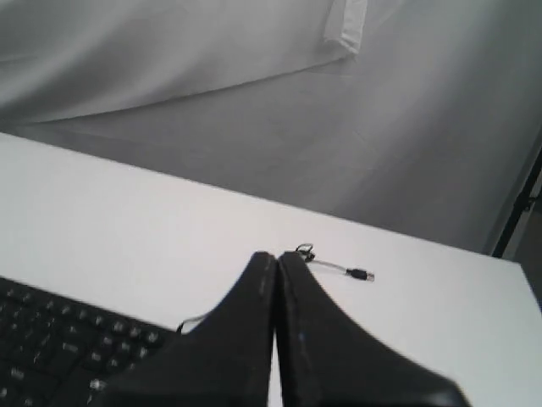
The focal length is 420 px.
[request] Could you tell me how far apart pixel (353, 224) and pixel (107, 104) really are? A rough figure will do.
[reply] Approximately 835 millimeters.
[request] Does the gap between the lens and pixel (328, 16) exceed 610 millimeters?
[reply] Yes.
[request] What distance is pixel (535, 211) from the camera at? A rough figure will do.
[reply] Approximately 1026 millimeters.
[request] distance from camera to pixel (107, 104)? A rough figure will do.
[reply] Approximately 1212 millimeters.
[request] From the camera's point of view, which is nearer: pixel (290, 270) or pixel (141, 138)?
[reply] Pixel (290, 270).
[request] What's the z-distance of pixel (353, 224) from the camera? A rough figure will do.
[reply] Approximately 735 millimeters.
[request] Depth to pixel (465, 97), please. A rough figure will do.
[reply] Approximately 1042 millimeters.
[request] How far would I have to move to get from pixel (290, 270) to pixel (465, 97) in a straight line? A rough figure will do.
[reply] Approximately 1082 millimeters.
